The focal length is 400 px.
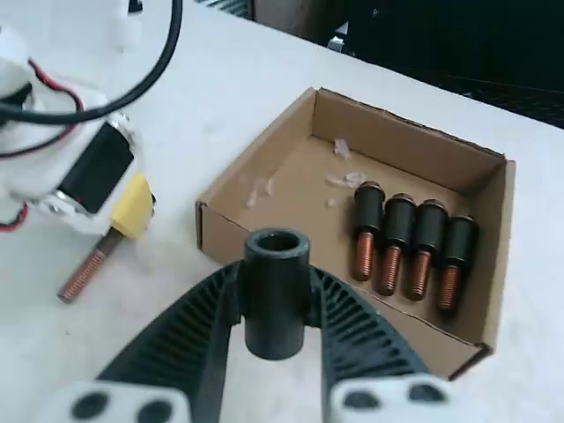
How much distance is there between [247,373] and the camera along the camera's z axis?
21.5cm

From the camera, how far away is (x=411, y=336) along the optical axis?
213 millimetres

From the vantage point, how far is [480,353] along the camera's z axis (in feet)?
0.65

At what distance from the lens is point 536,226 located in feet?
1.02

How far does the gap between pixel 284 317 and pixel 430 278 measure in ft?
0.58

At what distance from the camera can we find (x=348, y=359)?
0.280 ft

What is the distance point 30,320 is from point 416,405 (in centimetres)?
22.2

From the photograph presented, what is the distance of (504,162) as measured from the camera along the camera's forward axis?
0.29m

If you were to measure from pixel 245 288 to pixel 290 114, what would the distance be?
204mm

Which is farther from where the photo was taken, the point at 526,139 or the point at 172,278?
the point at 526,139

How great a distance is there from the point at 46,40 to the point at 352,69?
341 mm

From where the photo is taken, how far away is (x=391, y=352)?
0.09 meters

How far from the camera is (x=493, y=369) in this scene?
0.750 feet

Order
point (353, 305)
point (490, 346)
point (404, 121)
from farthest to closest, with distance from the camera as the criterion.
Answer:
1. point (404, 121)
2. point (490, 346)
3. point (353, 305)

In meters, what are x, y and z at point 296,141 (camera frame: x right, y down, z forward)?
(0.008, -0.058, 0.327)

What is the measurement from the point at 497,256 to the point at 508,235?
22 millimetres

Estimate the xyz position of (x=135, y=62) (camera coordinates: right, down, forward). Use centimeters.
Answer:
(-15.8, -15.7, 41.7)

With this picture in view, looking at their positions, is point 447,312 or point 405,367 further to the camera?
point 447,312

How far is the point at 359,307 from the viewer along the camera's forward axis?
0.11 m

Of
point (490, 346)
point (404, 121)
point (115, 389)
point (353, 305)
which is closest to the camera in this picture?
point (115, 389)

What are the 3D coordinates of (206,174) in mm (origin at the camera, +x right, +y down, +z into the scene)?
(-61, -29, 304)

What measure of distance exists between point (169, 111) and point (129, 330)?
0.672ft
